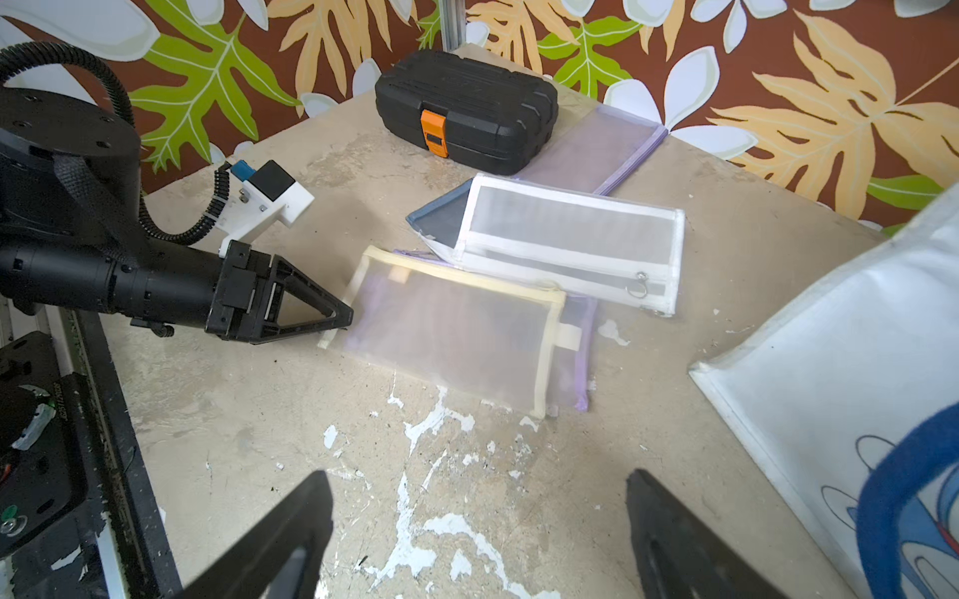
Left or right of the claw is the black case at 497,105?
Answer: My answer: right.
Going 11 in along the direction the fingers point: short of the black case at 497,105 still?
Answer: yes
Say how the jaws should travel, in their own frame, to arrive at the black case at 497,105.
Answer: It's 0.9 in right, 4.0 in up and 16.7 in forward in the gripper's frame.
